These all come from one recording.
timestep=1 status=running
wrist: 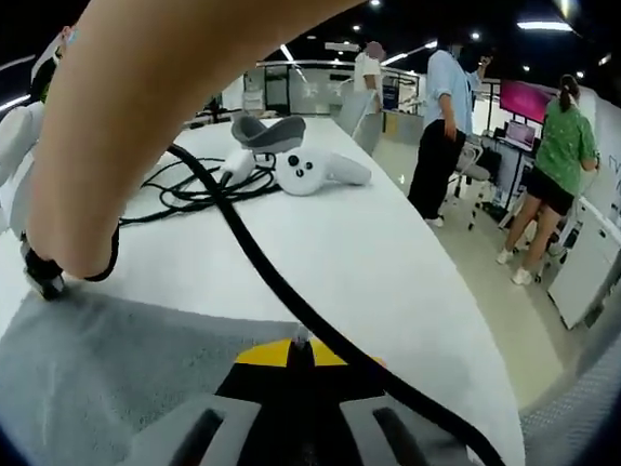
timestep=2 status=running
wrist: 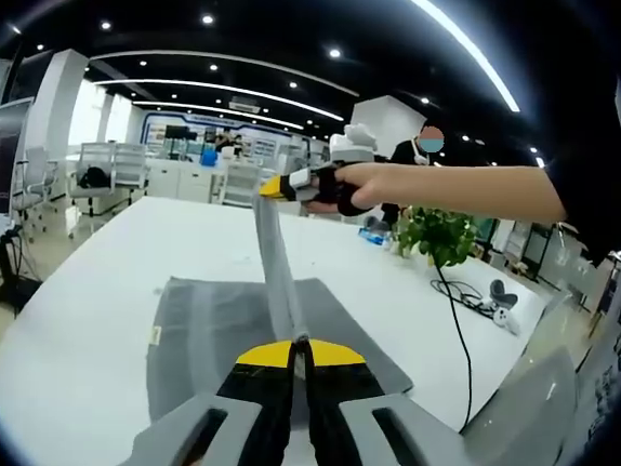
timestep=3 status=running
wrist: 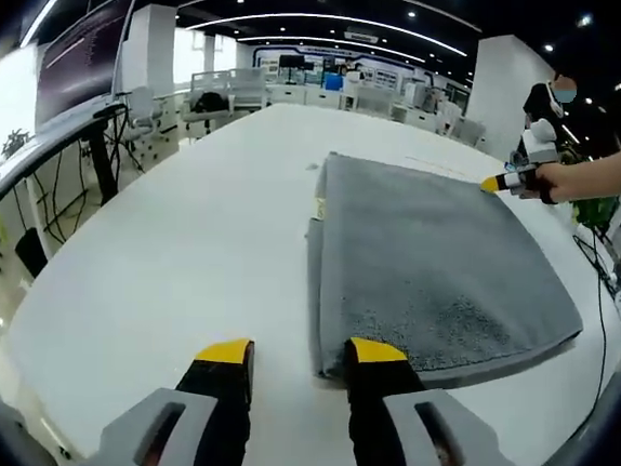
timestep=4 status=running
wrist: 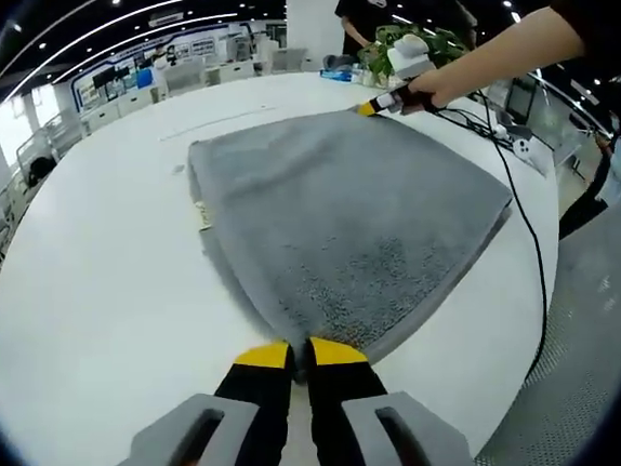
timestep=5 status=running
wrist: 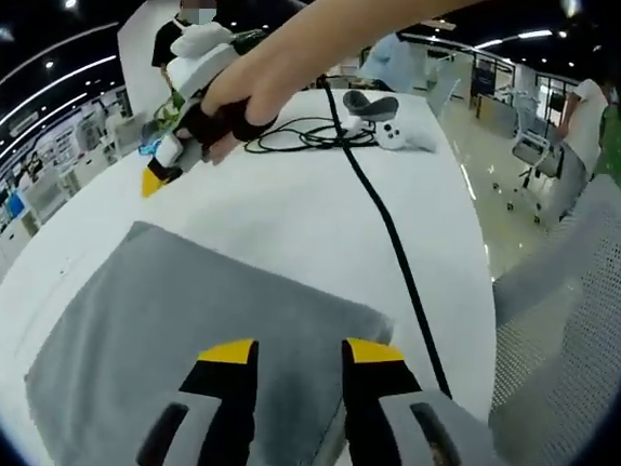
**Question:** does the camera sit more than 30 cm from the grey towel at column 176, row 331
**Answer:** no

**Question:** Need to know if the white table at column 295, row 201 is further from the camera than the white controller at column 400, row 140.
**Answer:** no

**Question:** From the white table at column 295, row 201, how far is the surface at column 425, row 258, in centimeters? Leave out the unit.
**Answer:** 17.8

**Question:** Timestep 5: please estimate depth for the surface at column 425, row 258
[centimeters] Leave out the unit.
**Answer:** 21.4

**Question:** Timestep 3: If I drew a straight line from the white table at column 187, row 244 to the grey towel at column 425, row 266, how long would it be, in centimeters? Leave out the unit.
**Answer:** 20.7

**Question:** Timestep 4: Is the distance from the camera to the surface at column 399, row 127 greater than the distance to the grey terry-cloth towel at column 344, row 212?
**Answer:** yes

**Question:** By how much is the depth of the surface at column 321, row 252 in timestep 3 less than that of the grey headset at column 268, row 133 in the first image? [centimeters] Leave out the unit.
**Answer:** 22.0

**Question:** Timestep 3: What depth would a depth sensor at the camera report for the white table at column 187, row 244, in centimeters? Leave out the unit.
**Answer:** 18.3

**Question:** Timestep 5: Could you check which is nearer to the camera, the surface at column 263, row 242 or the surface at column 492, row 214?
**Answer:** surface at column 263, row 242

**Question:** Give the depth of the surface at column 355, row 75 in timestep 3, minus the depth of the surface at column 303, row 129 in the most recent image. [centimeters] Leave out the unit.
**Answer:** 223.4

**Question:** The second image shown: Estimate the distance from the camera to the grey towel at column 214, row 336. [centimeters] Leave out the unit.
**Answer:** 31.5

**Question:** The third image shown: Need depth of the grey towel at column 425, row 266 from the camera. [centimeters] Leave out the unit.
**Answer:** 17.6

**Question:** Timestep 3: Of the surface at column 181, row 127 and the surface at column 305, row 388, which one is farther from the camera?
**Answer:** surface at column 181, row 127

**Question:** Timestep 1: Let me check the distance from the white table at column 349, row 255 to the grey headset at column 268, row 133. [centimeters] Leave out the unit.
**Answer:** 31.3

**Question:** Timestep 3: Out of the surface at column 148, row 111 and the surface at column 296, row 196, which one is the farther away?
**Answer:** surface at column 148, row 111

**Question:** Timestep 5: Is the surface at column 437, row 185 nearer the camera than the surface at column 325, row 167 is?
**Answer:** yes

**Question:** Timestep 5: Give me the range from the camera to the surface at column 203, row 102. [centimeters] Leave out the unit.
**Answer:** 16.7

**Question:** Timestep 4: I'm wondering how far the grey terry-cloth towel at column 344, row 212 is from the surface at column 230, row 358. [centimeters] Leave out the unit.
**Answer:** 13.7

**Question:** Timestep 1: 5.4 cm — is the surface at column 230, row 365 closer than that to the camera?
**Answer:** no

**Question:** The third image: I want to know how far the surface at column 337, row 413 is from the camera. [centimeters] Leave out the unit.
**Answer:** 9.6

